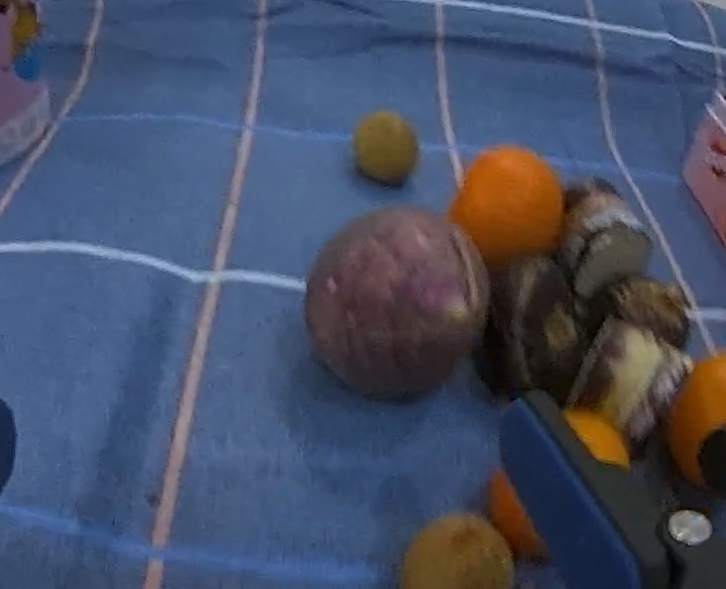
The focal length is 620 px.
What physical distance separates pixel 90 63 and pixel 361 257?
0.699ft

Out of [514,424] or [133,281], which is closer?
[514,424]

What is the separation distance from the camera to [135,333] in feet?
0.56

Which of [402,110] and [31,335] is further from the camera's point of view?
[402,110]

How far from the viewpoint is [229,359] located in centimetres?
17.2

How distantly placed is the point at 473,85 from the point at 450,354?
184mm

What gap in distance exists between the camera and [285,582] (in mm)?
131

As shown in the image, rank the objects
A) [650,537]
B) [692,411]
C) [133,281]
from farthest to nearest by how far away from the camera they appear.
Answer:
[133,281] > [692,411] > [650,537]

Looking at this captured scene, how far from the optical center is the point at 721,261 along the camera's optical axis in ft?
0.80

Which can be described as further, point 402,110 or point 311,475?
point 402,110

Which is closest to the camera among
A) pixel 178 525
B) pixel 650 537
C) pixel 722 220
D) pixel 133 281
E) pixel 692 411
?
pixel 650 537

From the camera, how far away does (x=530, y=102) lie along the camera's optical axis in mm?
291

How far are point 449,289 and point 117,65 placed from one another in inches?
8.75

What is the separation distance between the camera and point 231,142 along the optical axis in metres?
0.24

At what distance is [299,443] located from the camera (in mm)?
158

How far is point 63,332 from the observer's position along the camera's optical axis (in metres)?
0.17

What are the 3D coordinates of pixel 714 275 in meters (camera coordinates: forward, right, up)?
(0.236, 0.153, 0.004)

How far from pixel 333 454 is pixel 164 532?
0.156 feet

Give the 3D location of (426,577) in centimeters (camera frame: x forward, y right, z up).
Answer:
(12.2, 1.5, -6.0)

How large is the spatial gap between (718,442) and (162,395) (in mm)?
150

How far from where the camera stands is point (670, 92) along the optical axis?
0.989ft

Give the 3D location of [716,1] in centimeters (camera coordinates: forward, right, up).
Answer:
(108.8, 80.9, 59.9)

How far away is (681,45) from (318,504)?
12.48 inches
